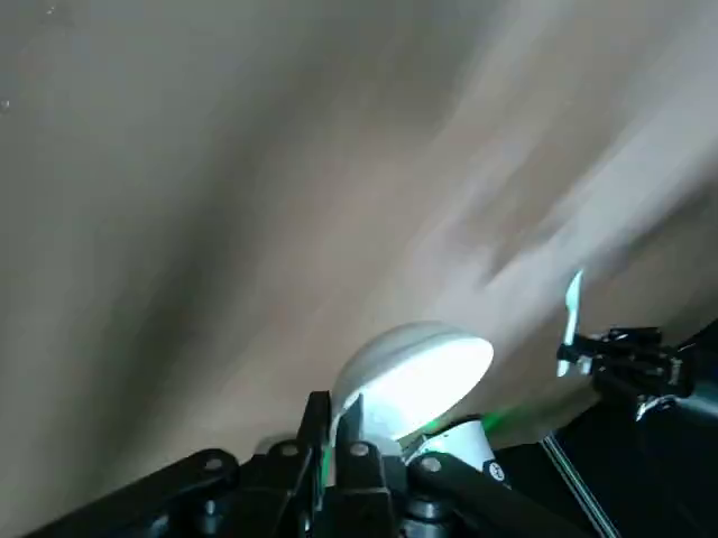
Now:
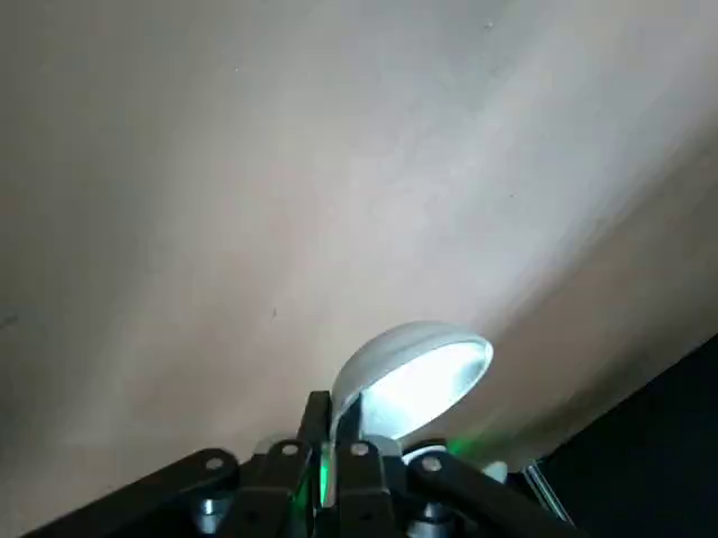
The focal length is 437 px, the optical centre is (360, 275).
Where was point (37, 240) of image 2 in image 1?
[224, 278]
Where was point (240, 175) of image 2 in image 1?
[373, 222]
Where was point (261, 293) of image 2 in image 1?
[367, 305]
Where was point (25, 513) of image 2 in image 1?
hidden
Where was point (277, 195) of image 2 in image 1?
[395, 234]
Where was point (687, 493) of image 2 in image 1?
[690, 458]
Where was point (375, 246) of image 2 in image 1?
[457, 265]
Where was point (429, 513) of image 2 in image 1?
on the gripper
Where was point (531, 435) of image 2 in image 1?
[552, 410]
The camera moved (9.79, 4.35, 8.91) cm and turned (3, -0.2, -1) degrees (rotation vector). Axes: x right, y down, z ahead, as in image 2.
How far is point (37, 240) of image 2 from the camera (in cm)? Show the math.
In image 1: (224, 278)
Lens distortion: small
Corrected for the turn = (224, 278) rotated by (-3, 0.2, 1) degrees = (225, 299)
Parallax in x = 225 - 37 = 188 px
Pixels from centre = 225 - 360 = -135 px
Depth = (focal length × move right - pixels from centre × move ahead) / parallax = (437 × 9.79 - (-135) × 8.91) / 188 = (4278.23 - (-1202.85)) / 188 = 5481.08 / 188 = 29.2 cm
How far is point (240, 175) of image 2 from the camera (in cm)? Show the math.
In image 1: (373, 222)
Lens distortion: small
Corrected for the turn = (373, 222) rotated by (-3, 0.2, 1) degrees = (375, 245)
Parallax in x = 375 - 240 = 135 px
Pixels from centre = 375 - 360 = 15 px
Depth = (focal length × move right - pixels from centre × move ahead) / parallax = (437 × 9.79 - 15 × 8.91) / 135 = (4278.23 - 133.65) / 135 = 4144.58 / 135 = 30.7 cm
